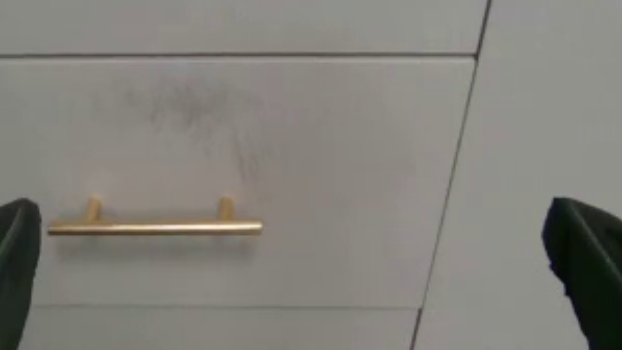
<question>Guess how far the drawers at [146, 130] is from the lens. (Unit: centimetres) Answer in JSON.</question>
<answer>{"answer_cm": 44.0}</answer>
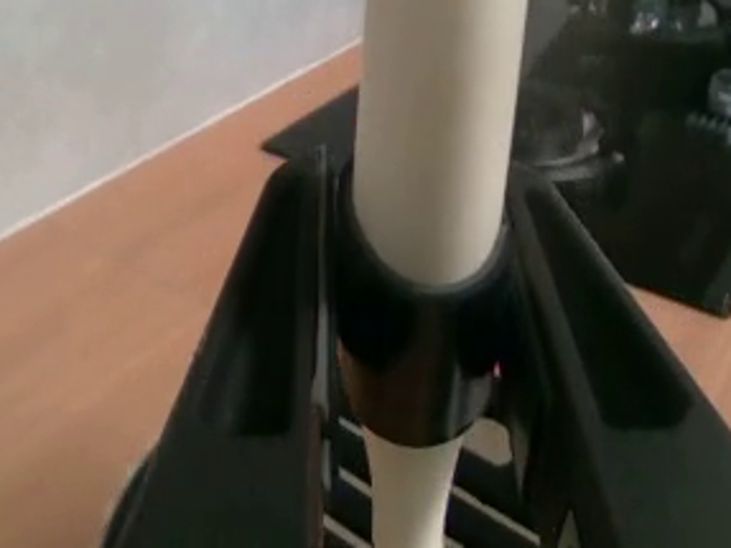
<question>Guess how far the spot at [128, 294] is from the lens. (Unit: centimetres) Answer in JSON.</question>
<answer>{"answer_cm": 58.5}</answer>
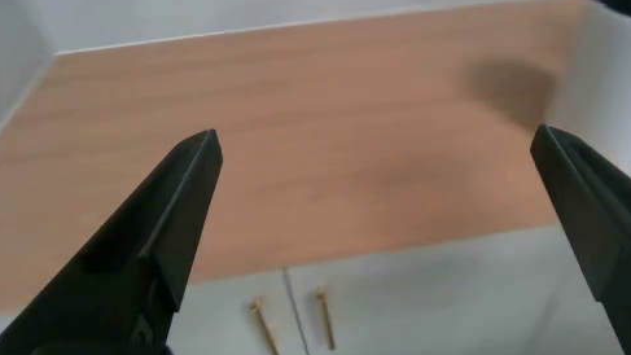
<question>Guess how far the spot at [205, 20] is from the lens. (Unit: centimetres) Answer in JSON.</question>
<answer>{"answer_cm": 86.4}</answer>
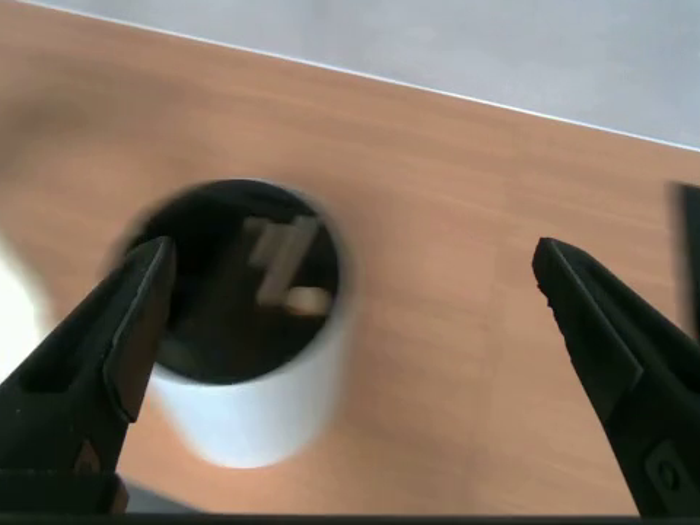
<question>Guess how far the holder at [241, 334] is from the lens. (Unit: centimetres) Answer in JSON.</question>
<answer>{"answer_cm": 27.5}</answer>
